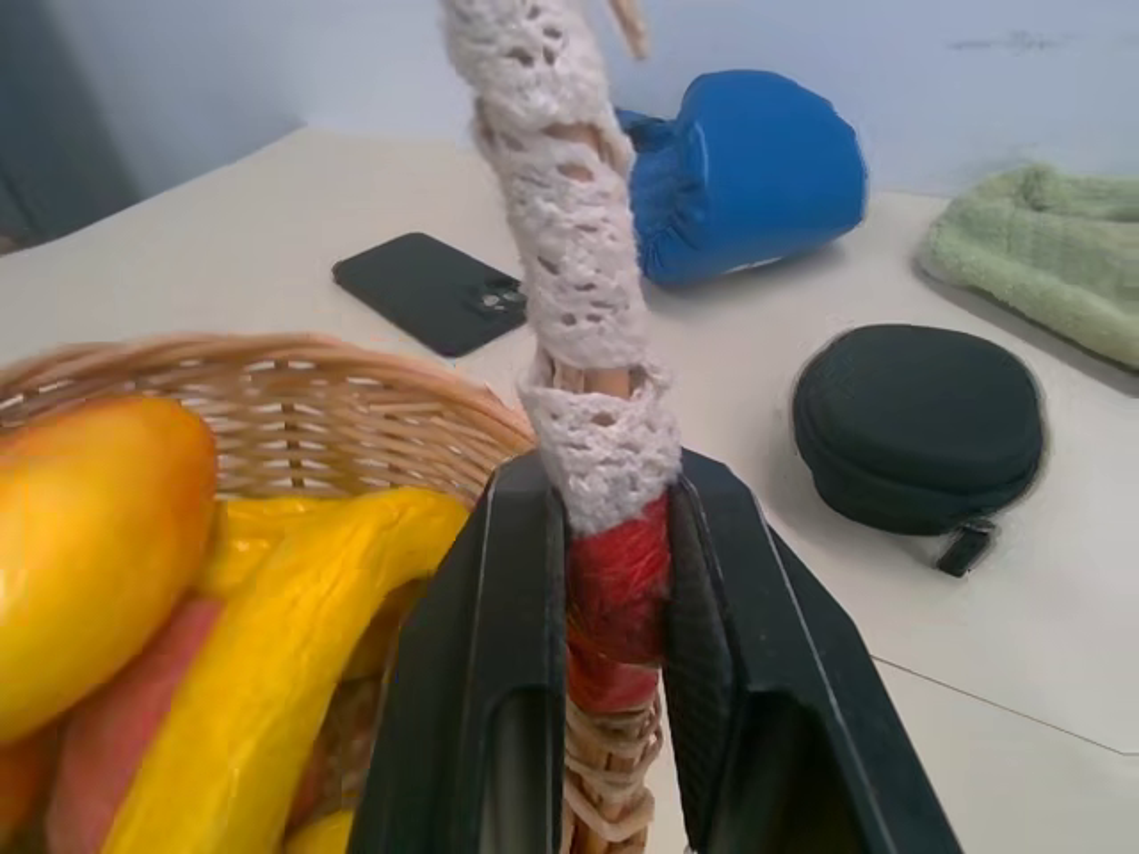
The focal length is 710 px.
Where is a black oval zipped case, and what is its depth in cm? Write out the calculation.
Pixel: (917, 429)
Endpoints: (807, 366), (1027, 490)
Apparent size = sqrt((1027 - 807)**2 + (490 - 366)**2) = 253 px
Actual size ~ 8.5 cm
Distance from the camera = focal length * actual size / apparent size = 710 * 8.5 / 253 = 23.9 cm
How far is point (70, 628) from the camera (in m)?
0.135
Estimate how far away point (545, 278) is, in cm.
7.1
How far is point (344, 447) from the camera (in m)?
0.220
